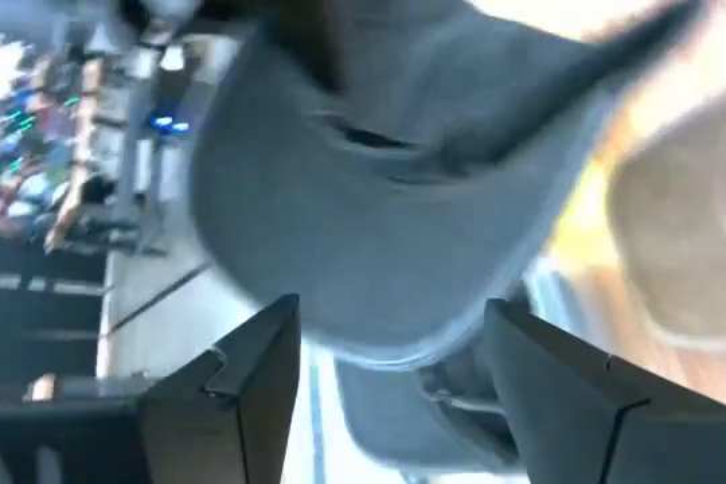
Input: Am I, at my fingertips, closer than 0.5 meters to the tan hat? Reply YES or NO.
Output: YES.
